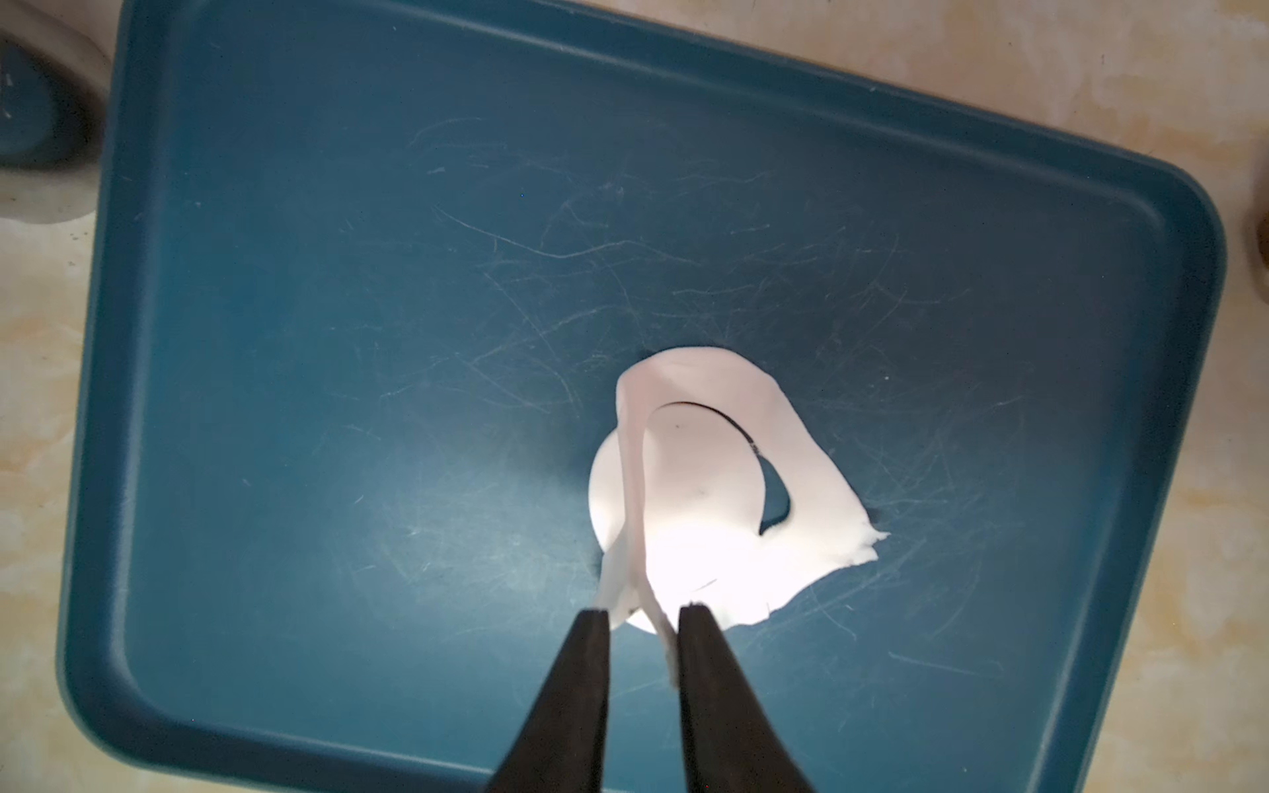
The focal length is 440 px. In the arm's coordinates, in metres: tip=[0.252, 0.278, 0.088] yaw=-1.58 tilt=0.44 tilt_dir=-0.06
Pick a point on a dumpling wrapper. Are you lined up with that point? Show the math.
Dumpling wrapper: pixel (694, 493)
Going straight down, the gripper lands at: (637, 536)
Error right in the image ≈ 0.021 m
Error up in the image ≈ 0.014 m
Image right, in the arm's axes = (cos(yaw), sin(yaw)) = (cos(-1.58), sin(-1.58)) = (-0.009, -1.000)
Image up, in the arm's axes = (-sin(yaw), cos(yaw)) = (1.000, -0.009)
Move = error right × image right + error up × image up = 0.021 × (-0.009, -1.000) + 0.014 × (1.000, -0.009) = (0.014, -0.021) m
Target = tip + move = (0.252, 0.278) + (0.014, -0.021) = (0.266, 0.257) m
Distance to move = √(0.014² + (-0.021)²) = 0.025 m
Lined up (within 0.02 m)? 0.025 ≥ 0.02, so no
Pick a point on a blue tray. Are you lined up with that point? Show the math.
Blue tray: pixel (344, 309)
Going straight down, the gripper lands at: (637, 536)
Error right in the image ≈ -0.103 m
Error up in the image ≈ 0.075 m
Image right, in the arm's axes = (cos(yaw), sin(yaw)) = (cos(-1.58), sin(-1.58)) = (-0.009, -1.000)
Image up, in the arm's axes = (-sin(yaw), cos(yaw)) = (1.000, -0.009)
Move = error right × image right + error up × image up = -0.103 × (-0.009, -1.000) + 0.075 × (1.000, -0.009) = (0.076, 0.102) m
Target = tip + move = (0.252, 0.278) + (0.076, 0.102) = (0.328, 0.380) m
Distance to move = √(0.076² + 0.102²) = 0.127 m
Lined up (within 0.02 m)? 0.127 ≥ 0.02, so no
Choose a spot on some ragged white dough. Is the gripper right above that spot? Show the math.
Ragged white dough: pixel (811, 493)
Going straight down, the gripper lands at: (637, 536)
Error right in the image ≈ 0.064 m
Error up in the image ≈ 0.014 m
Image right, in the arm's axes = (cos(yaw), sin(yaw)) = (cos(-1.58), sin(-1.58)) = (-0.009, -1.000)
Image up, in the arm's axes = (-sin(yaw), cos(yaw)) = (1.000, -0.009)
Move = error right × image right + error up × image up = 0.064 × (-0.009, -1.000) + 0.014 × (1.000, -0.009) = (0.013, -0.064) m
Target = tip + move = (0.252, 0.278) + (0.013, -0.064) = (0.265, 0.214) m
Distance to move = √(0.013² + (-0.064)²) = 0.065 m
Lined up (within 0.02 m)? 0.065 ≥ 0.02, so no
